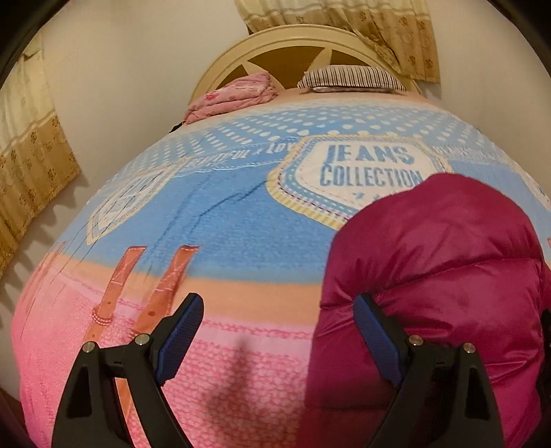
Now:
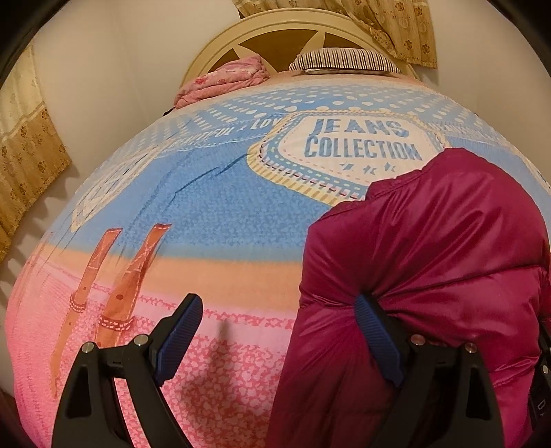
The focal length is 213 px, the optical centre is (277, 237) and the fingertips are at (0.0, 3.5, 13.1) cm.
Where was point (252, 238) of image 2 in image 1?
[278, 263]
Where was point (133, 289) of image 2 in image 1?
[165, 307]
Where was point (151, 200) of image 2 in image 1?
[174, 221]
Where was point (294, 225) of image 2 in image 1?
[314, 251]
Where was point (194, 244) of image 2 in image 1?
[224, 267]
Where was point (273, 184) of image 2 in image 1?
[294, 212]
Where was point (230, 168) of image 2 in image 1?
[251, 194]
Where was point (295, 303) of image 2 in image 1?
[317, 317]
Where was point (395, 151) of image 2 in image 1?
[402, 178]
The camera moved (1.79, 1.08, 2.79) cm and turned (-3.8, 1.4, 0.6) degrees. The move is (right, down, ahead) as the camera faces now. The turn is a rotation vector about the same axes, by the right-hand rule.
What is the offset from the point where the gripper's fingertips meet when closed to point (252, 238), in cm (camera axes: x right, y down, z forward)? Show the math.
In image 1: (278, 263)
Lens distortion: small
With the camera's turn undone = (278, 263) rotated by (3.8, -1.4, -0.6) degrees = (273, 249)
Parallax in x = 273 - 252 = 21 px
Pixels from centre = 273 - 277 = -4 px
Depth = (focal length * move right - pixels from centre * move ahead) / parallax = (213 * 1.79 - (-4) * 2.79) / 21 = (381.27 - (-11.16)) / 21 = 392.43 / 21 = 18.7 cm
Right of the camera = (x - centre x) * depth / focal length = (252 - 277) * 18.7 / 213 = -2.2 cm
Down from the camera = (y - centre y) * depth / focal length = (238 - 237) * 18.7 / 213 = 0.1 cm
From the fingertips = (right, down, depth) - fingertips = (-2.2, 0.1, 18.7) - (0.0, 3.5, 13.1) = (-2.2, -3.4, 5.6) cm
Between the fingers? no
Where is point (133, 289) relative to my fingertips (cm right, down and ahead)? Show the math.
In image 1: (165, 307)
Lens distortion: too large to triangulate
Depth ~ 17.1 cm
Right of the camera ~ -14.3 cm
Down from the camera ~ 5.1 cm
From the fingertips = (right, down, depth) - fingertips = (-14.3, 5.1, 17.1) - (0.0, 3.5, 13.1) = (-14.3, 1.6, 4.0) cm
Between the fingers? no
